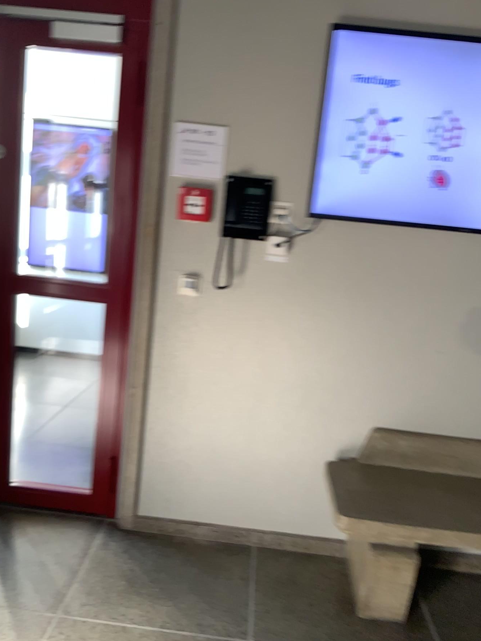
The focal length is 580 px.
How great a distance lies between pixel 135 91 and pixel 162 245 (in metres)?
0.64

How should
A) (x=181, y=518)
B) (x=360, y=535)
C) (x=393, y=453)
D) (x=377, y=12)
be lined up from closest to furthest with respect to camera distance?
1. (x=360, y=535)
2. (x=377, y=12)
3. (x=393, y=453)
4. (x=181, y=518)

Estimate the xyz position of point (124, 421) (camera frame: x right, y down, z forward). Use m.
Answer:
(-0.52, 0.45, 2.60)

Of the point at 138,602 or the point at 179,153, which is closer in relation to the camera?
the point at 138,602

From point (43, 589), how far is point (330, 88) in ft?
7.23

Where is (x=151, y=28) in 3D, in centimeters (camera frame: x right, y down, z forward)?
(-36, -118, 237)

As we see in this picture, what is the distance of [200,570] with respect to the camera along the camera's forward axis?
2.40 meters

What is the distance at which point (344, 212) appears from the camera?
2350 millimetres

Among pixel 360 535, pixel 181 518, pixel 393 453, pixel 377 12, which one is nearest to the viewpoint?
pixel 360 535

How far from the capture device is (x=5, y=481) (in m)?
2.75

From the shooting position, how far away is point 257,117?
2.37m

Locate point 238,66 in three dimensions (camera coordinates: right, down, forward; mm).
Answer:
(-7, -1015, 2337)

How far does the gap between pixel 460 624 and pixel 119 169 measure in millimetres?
2280

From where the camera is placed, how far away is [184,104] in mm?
2371

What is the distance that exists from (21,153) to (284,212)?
1.15 metres

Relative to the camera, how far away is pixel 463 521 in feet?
6.95

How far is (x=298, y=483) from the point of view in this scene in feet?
8.59

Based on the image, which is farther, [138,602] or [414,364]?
[414,364]

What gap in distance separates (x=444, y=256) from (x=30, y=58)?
1.92m

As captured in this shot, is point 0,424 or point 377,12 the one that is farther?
point 0,424

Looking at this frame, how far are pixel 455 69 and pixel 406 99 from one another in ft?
0.68

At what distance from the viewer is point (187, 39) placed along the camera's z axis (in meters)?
2.33

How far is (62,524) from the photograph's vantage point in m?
2.64
